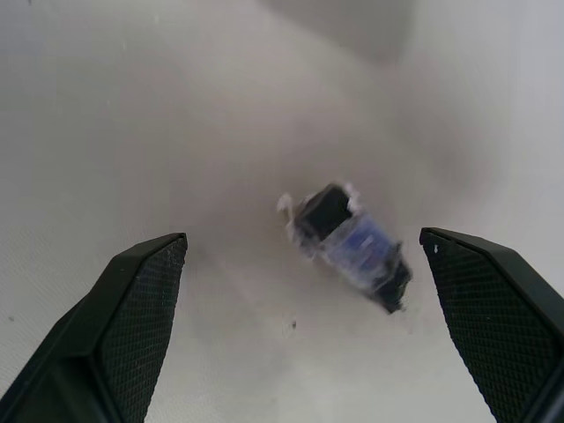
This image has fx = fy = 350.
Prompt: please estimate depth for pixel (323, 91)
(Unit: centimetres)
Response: It's 11.3 cm away.

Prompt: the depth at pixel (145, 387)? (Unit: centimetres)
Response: Looks like 7.2 cm.

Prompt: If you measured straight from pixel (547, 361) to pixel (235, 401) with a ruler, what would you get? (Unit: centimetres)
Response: Roughly 7.8 cm in a straight line.

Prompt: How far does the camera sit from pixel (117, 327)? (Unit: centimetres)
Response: That's 6.0 cm.

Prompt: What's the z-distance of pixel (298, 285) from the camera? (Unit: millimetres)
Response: Its depth is about 105 mm.

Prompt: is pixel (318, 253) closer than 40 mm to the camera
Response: no

